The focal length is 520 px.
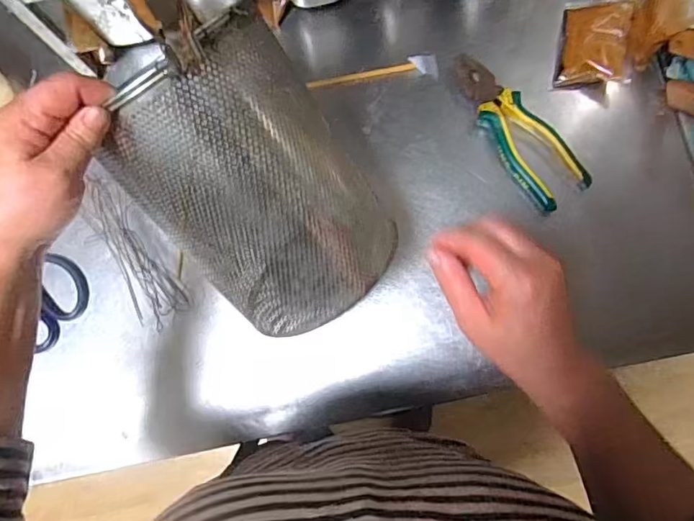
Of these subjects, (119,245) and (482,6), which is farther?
(482,6)

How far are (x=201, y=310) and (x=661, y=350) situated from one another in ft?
1.835

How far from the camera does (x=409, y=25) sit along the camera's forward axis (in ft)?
2.134

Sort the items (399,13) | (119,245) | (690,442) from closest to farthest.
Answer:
(119,245), (399,13), (690,442)

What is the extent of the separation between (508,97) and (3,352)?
51.3 centimetres

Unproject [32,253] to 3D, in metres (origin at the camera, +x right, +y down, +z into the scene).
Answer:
(-0.193, -0.004, 0.317)

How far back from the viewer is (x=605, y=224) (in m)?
0.682

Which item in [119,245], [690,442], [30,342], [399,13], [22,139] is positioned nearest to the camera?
[22,139]

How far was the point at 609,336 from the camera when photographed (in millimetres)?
702

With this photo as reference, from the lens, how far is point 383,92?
598 millimetres

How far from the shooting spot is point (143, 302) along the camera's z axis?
54.9 cm

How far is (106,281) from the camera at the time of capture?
576 millimetres

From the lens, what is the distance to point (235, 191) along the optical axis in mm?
373

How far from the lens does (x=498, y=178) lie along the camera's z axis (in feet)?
1.854

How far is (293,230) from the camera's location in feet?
1.251

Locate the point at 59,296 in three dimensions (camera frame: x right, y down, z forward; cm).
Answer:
(-31.9, 4.0, 57.4)

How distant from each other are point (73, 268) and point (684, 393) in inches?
68.33

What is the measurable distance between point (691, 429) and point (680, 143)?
1338 millimetres

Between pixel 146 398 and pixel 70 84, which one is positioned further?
pixel 146 398

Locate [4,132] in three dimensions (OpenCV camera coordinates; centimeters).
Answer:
(-18.3, -6.8, 27.7)

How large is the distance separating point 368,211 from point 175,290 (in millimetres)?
267

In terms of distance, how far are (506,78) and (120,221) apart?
0.516 m

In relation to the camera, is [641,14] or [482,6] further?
[482,6]
